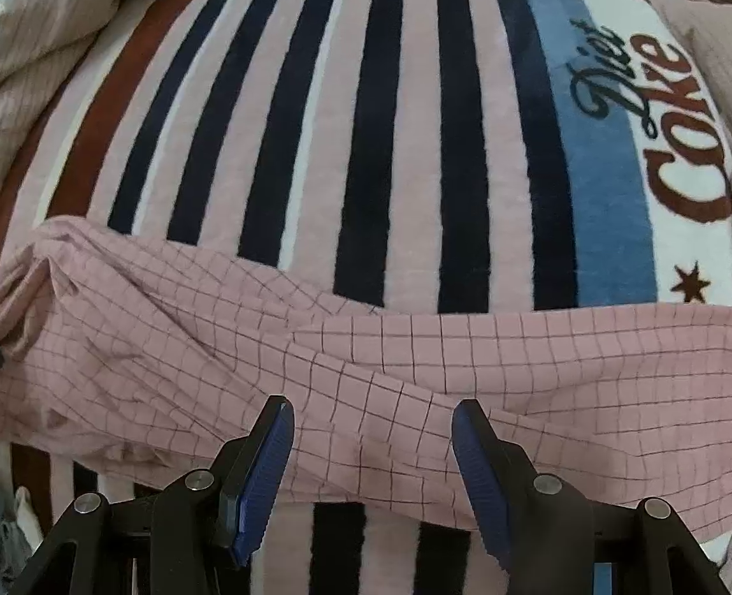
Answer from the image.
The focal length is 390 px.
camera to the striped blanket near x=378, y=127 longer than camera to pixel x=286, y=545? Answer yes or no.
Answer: yes
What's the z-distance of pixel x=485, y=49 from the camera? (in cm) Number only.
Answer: 28.6
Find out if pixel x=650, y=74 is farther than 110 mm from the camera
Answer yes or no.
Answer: yes
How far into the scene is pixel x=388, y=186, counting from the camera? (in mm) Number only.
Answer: 265
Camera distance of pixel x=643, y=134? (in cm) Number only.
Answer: 24.7
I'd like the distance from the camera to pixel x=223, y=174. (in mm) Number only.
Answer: 285
